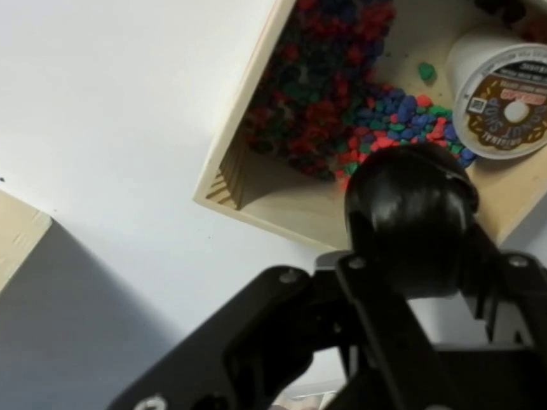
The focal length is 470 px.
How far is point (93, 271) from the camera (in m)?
0.288
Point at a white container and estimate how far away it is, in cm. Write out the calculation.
Position in the image: (514, 80)
Endpoints: (484, 157), (526, 42)
Size in pixels = sqrt((526 - 484)^2 + (157 - 42)^2) = 122 px
True size: about 5.1 cm
Depth = focal length * true size / size in pixels = 470 * 5.1 / 122 = 19.6 cm
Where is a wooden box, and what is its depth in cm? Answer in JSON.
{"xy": [251, 188], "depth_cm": 21.3}
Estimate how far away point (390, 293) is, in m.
0.105
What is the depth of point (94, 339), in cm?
32.0
